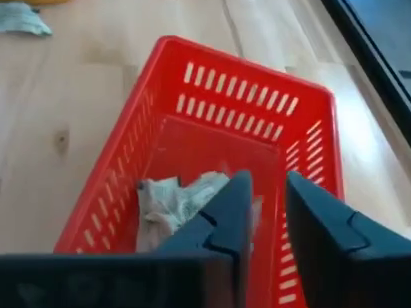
Query: Estimate the left/right move needed to align the gripper with the crumpled sachet at (177, 203).
[A] left 1.8 inches [B] right 1.8 inches
Result: [A] left 1.8 inches
Query: In the gripper's own coordinates, how far up or down is the crumpled sachet at (177, 203) from its approach axis?
[A] up 1.6 inches [B] down 1.6 inches
Result: [B] down 1.6 inches
Query: If the end effector travels 4 inches straight along where it's pointed, does it stop short of the crumpled sachet at (177, 203)?
[A] Yes [B] No
Result: [B] No
